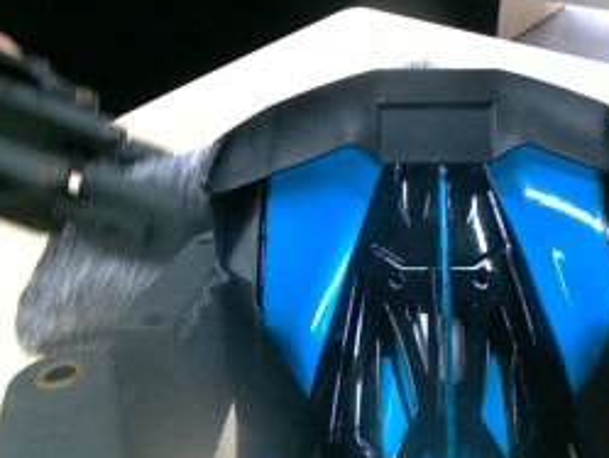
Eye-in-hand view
The 3D distance between pixel [414, 55] and pixel [480, 260] comes to 47.8 centimetres.
In terms of distance to the camera, between pixel [480, 260] and pixel [199, 153] the larger belongs to pixel [199, 153].
By my estimate, pixel [593, 395] is 7.3 centimetres from the camera.
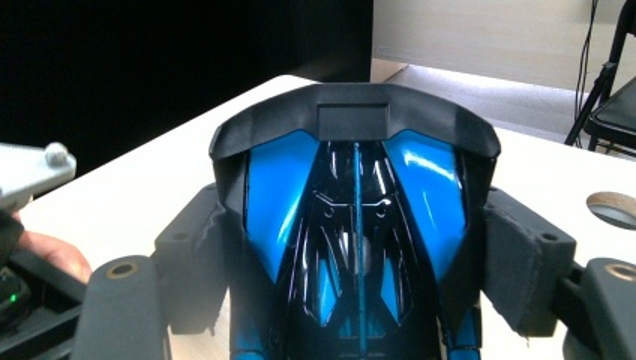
The 3D distance between pixel [48, 261] and pixel [471, 293] comes to 15.0 centimetres.
In terms of distance to the camera, between pixel [99, 209] and pixel [371, 288] the larger belongs to pixel [99, 209].
By my estimate, pixel [461, 66] is 140.8 centimetres from the camera.
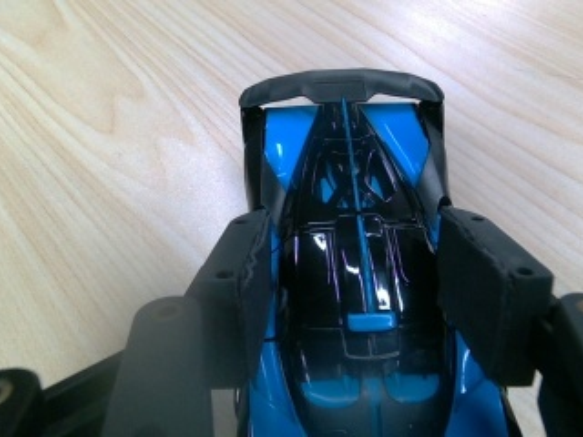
The 3D distance between pixel [436, 79] and pixel [325, 110] comes to 8.8 centimetres.
In terms of distance to the camera, between pixel [39, 252] and pixel [255, 60] the larger belongs to pixel [255, 60].
By my estimate, pixel [40, 317] is 13.5 centimetres from the camera.
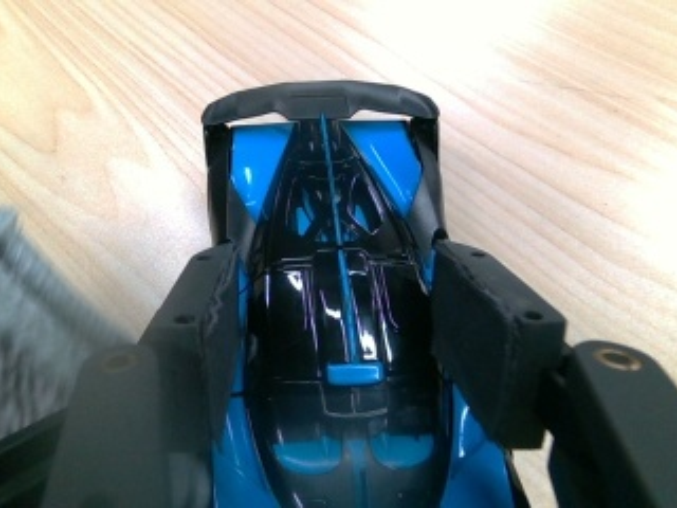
The 3D distance between pixel [350, 481] and pixel [438, 214] comes to 5.9 centimetres.
In terms of distance to the camera, between pixel [254, 386] and pixel [430, 144] the larger belongs to pixel [430, 144].
By my estimate, pixel [487, 343] is 7.4 centimetres from the camera.
